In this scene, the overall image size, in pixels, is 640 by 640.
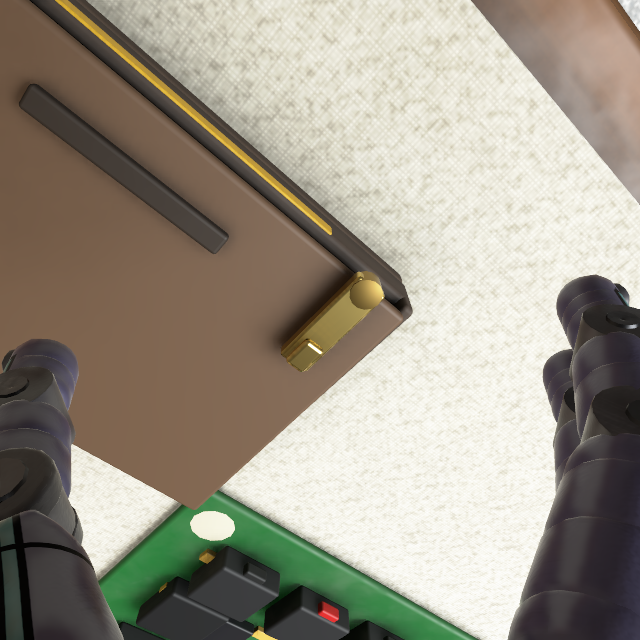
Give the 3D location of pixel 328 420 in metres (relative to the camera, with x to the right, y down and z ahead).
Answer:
(0.006, 0.072, 0.363)

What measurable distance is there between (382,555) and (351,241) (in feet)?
0.97

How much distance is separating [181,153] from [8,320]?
0.13 metres

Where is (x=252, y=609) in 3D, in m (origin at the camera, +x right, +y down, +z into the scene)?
(-0.056, 0.242, 0.424)

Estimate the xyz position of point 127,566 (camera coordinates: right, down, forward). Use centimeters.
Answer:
(-16.3, 20.9, 43.0)

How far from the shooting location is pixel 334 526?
1.375ft

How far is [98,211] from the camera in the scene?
0.23m

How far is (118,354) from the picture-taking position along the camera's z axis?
273mm

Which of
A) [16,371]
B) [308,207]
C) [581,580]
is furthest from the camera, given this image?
[308,207]

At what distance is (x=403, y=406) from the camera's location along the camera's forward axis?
0.36 m

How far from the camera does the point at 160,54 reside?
0.25m

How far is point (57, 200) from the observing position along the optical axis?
0.23 meters

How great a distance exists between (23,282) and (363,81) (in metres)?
0.20

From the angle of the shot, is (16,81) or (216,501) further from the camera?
(216,501)

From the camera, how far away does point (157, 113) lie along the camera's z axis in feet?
0.71

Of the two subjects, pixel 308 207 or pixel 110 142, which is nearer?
pixel 110 142

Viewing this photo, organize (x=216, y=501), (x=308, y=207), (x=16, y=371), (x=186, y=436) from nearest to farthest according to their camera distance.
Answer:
(x=16, y=371) → (x=308, y=207) → (x=186, y=436) → (x=216, y=501)

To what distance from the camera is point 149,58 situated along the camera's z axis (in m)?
0.24

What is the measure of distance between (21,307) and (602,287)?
26.5 centimetres

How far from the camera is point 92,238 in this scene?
9.51 inches

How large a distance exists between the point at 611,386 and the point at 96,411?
0.937 feet

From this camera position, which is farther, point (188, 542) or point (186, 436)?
point (188, 542)

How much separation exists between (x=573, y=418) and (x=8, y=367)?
94 millimetres
